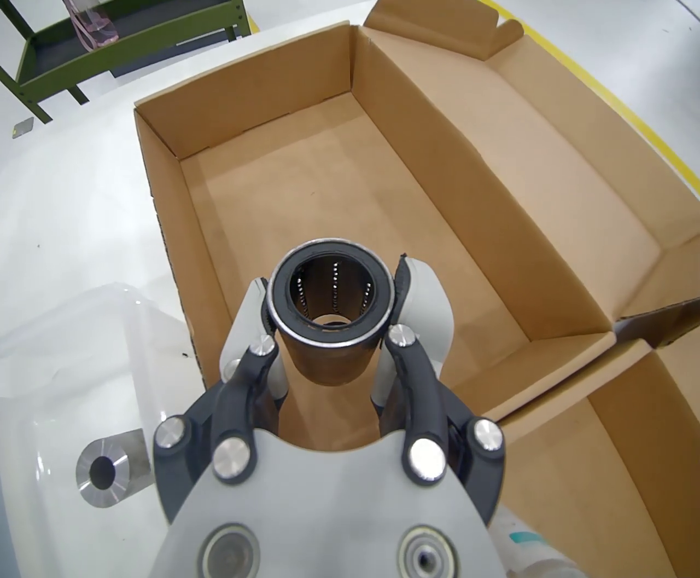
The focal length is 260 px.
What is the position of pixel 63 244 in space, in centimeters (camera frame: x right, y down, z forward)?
(-28.1, -3.5, 25.1)

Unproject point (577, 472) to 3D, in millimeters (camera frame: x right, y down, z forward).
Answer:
(163, 133, 162)

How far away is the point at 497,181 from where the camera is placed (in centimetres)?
16.4

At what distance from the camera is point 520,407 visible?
127 mm

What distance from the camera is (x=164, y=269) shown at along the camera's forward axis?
234mm

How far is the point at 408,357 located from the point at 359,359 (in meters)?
0.033

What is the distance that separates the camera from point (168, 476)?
5.9 cm

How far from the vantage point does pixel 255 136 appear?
0.897 feet

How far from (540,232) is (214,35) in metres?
1.914

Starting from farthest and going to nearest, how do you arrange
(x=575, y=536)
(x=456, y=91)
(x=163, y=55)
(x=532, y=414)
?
(x=163, y=55), (x=456, y=91), (x=575, y=536), (x=532, y=414)

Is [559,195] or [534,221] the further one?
[559,195]

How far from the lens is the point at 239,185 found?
25.5 cm

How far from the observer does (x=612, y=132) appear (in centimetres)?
25.0

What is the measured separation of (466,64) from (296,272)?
13.01 inches

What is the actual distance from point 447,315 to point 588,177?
28.4 cm

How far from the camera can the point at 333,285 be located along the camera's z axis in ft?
0.423

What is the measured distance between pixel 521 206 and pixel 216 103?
0.886ft

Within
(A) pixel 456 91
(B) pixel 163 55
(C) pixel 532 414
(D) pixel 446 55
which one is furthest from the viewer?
(B) pixel 163 55

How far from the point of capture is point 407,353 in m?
0.083

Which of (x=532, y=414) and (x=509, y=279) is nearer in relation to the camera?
(x=532, y=414)

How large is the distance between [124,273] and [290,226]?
6.26 inches

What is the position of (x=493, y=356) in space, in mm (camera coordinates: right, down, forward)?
(113, 57, 191)

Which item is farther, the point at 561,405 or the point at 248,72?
the point at 248,72
